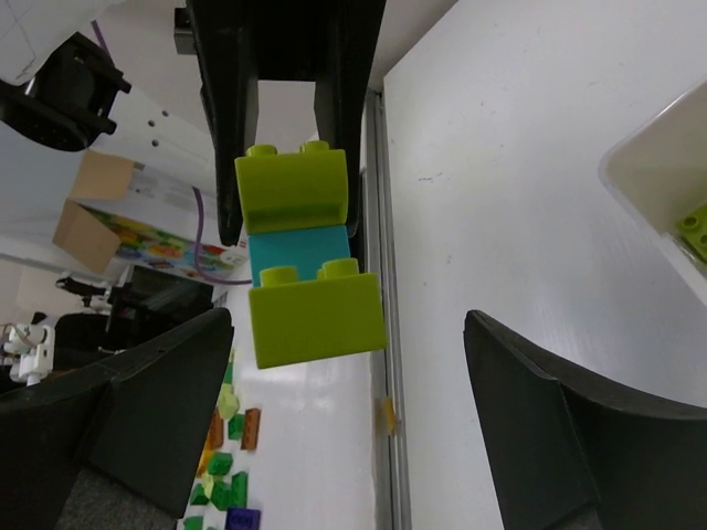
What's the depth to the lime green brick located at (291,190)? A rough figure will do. ~5 inches.
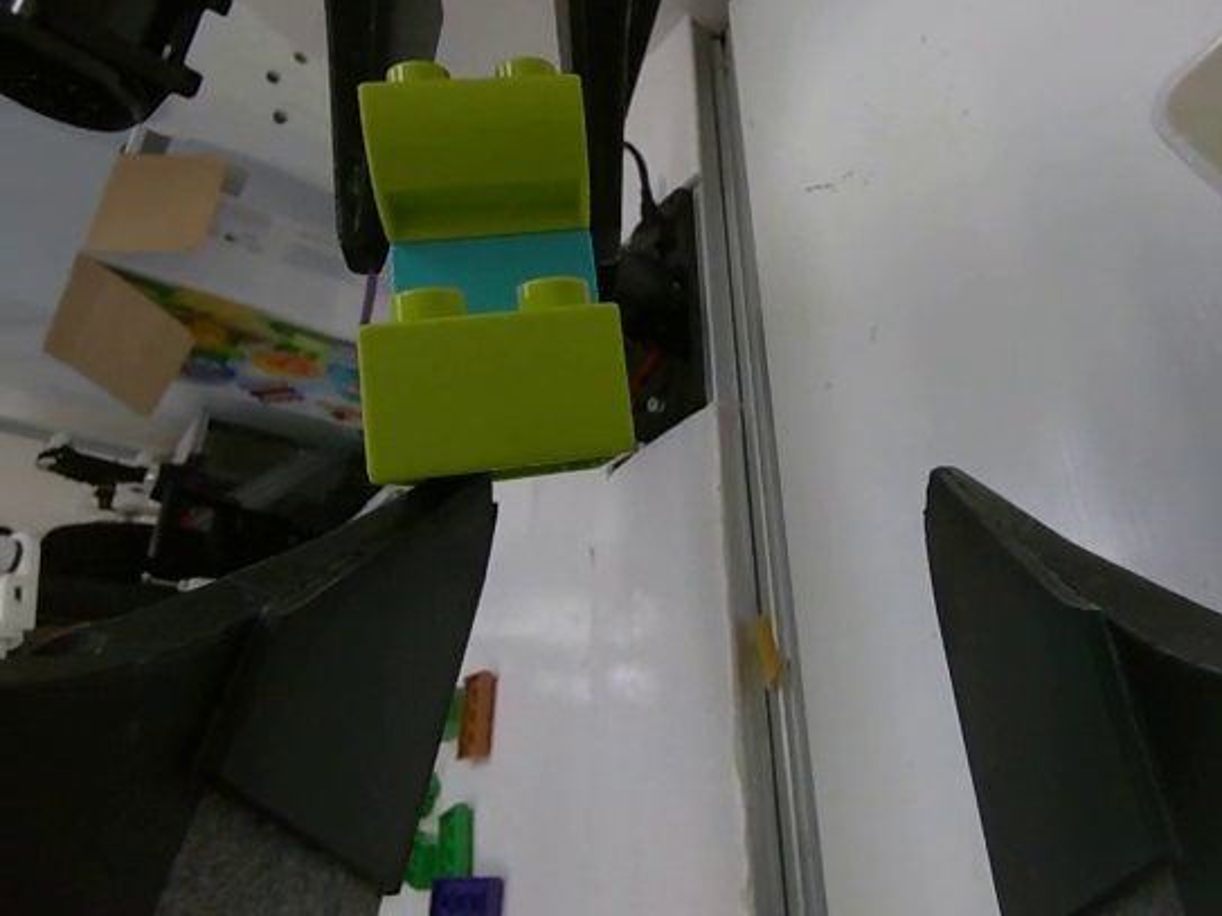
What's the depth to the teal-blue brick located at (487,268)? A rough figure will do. ~5 inches.
